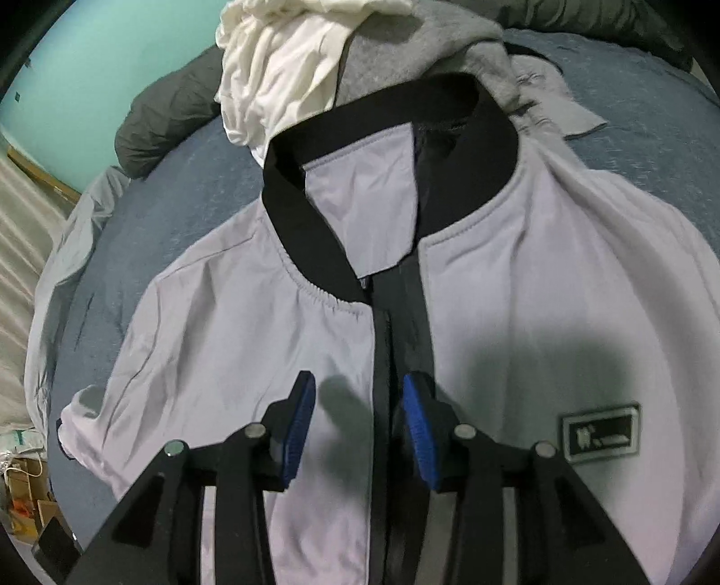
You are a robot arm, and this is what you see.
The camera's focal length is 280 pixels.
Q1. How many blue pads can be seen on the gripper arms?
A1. There are two blue pads.

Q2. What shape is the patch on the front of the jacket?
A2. The patch is rectangular.

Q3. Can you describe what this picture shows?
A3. A pale jacket with a black collar lies spread out on a blue-grey bed, with other crumpled fabric behind it and two black gripper arms with blue pads in front.

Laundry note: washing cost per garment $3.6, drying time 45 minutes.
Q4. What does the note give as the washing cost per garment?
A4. $3.6 per garment

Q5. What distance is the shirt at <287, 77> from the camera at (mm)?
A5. 167 millimeters

